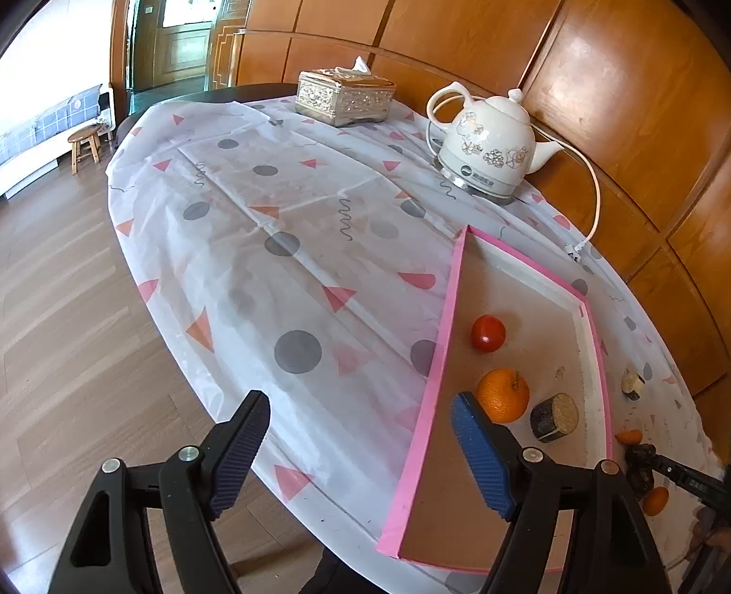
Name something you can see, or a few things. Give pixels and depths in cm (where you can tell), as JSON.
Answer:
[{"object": "dark cut cylinder", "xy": [554, 417], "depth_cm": 17.3}, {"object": "white kettle", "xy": [490, 144], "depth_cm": 37.0}, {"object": "patterned tablecloth", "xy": [290, 250], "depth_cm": 24.1}, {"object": "pink-rimmed tray", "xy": [438, 365], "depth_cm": 18.1}, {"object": "red tomato", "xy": [489, 333], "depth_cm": 21.4}, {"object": "stool", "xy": [84, 133]}]

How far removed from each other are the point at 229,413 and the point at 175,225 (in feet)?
0.60

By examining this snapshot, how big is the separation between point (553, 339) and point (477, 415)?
0.24 metres

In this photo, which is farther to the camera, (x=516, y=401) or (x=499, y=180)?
(x=499, y=180)

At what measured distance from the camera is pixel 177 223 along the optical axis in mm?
232

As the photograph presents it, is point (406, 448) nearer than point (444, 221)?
Yes

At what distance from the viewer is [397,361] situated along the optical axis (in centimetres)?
20.1

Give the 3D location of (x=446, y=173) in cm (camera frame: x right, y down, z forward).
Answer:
(13.5, -20.7, 44.6)

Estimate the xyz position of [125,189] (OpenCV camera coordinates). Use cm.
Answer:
(-29.3, -14.0, 25.2)

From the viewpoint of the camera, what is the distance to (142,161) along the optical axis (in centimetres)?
28.3

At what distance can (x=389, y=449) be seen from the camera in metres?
0.16

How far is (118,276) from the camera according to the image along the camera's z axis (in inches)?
28.66

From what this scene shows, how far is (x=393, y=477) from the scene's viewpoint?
0.500 ft

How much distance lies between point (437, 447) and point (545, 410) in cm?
9.5

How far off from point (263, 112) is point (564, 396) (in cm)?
62.7

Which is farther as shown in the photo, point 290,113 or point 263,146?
point 290,113

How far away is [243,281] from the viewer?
20.9 centimetres

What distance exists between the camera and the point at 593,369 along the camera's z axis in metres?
0.23
